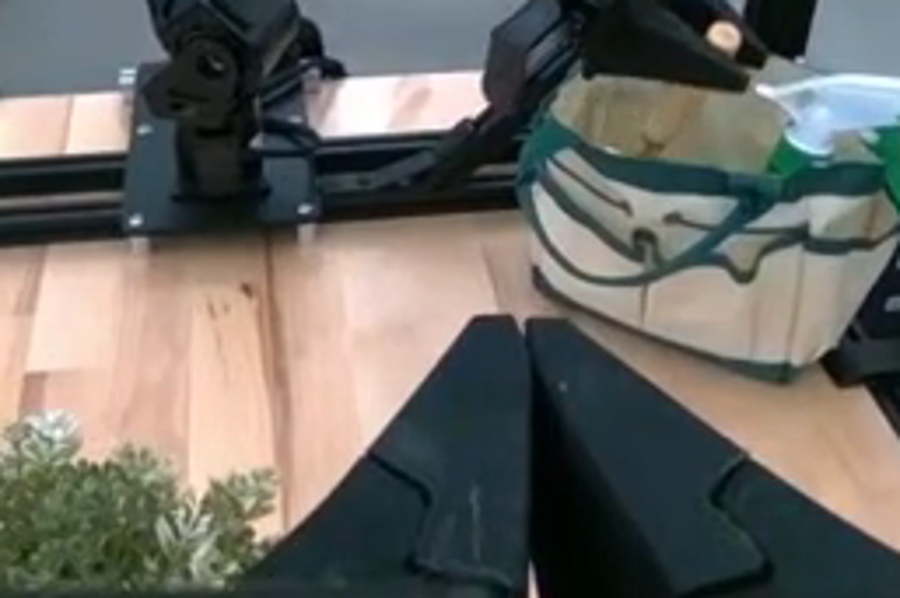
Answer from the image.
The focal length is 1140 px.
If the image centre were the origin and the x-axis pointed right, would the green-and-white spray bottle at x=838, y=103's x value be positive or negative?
Positive
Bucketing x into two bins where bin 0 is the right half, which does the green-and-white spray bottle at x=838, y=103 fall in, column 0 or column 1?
Column 0
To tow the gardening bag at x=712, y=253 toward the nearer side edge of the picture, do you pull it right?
Yes
